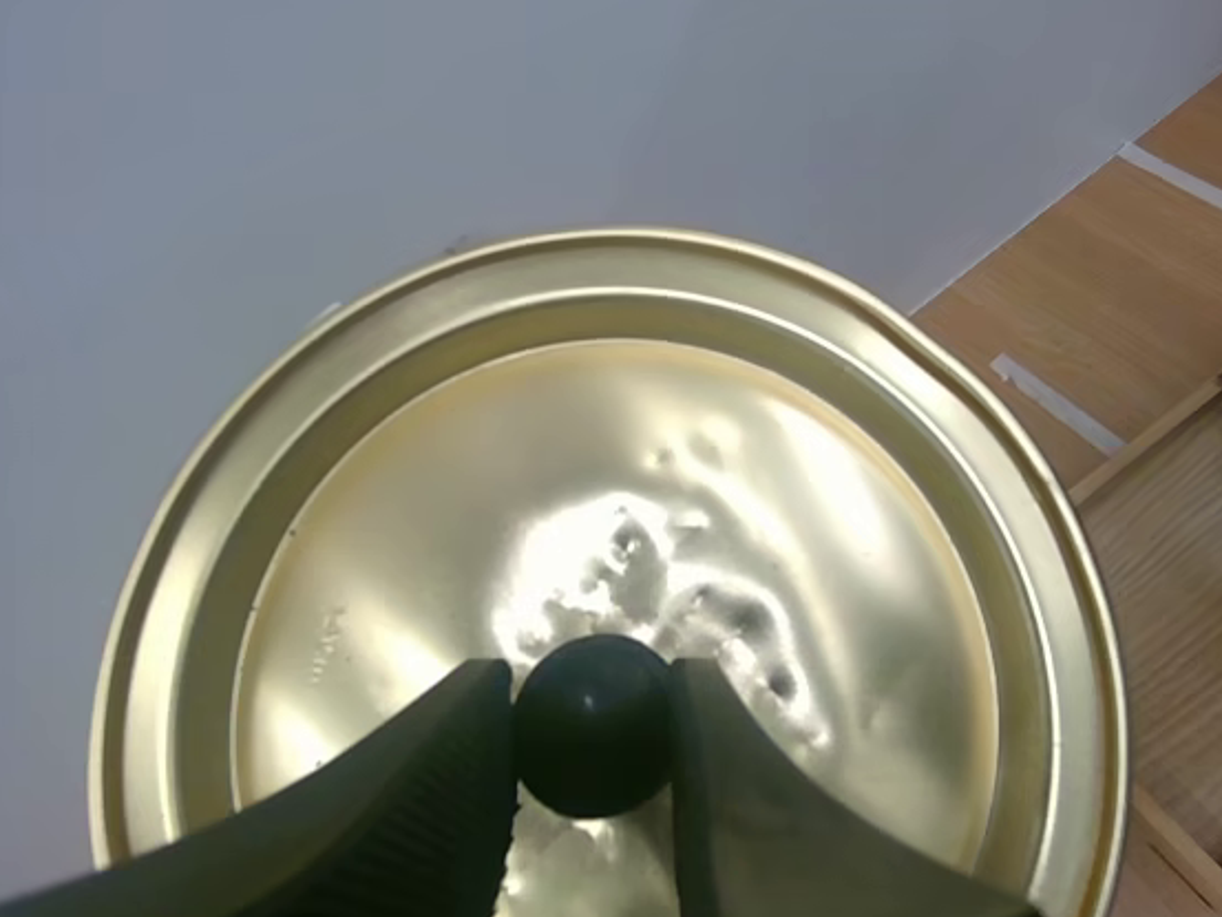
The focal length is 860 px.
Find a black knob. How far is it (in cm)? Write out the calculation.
Pixel: (591, 708)
Edge pixels: (593, 637), (593, 816)
Size in pixels = 816 - 637 = 179 px
Real size ≈ 2.5 cm
Distance from the camera = focal length · real size / size in pixels = 860 · 2.5 / 179 = 12.0 cm
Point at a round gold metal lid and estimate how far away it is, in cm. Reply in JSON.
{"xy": [675, 438], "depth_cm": 16.3}
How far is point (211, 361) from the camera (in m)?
0.282
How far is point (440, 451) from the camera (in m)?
0.164
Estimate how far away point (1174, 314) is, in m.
0.467
